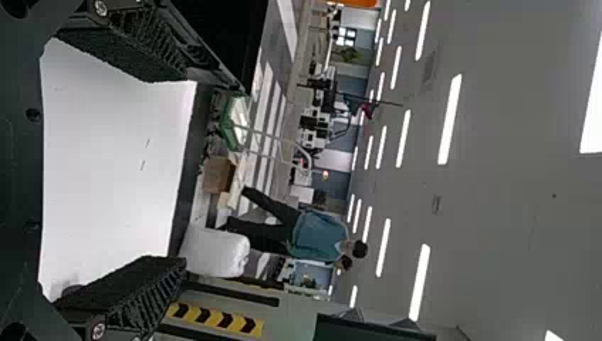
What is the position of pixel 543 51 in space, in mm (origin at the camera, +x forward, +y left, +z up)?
(2695, -2138, 1038)

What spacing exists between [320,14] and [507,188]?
6050 mm

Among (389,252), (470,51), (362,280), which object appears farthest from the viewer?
(362,280)

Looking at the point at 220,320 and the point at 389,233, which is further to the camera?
the point at 389,233

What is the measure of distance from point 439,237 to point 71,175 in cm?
431.8

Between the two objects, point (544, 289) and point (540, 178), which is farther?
point (540, 178)

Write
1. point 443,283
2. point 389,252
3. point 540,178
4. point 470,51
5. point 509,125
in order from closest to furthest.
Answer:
point 540,178 < point 509,125 < point 443,283 < point 470,51 < point 389,252

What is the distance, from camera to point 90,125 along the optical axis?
369mm

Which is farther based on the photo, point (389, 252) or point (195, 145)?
point (389, 252)

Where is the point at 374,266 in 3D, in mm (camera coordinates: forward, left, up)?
(7269, -1725, -2302)

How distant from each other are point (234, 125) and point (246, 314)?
161.0 cm

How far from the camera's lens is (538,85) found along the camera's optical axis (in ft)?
8.659

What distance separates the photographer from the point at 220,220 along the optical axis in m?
3.557

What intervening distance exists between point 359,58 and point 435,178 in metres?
9.979

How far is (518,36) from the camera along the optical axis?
3.120 m

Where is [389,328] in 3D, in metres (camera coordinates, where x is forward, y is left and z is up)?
(1.801, -0.521, -0.941)

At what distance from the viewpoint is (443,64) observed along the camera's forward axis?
522.3cm

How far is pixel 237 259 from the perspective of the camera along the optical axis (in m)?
2.485

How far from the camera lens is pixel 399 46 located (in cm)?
900.0

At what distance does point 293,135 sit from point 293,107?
0.789 metres

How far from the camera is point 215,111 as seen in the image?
2.759m

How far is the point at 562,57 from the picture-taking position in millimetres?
2429

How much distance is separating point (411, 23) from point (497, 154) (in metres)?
6.364
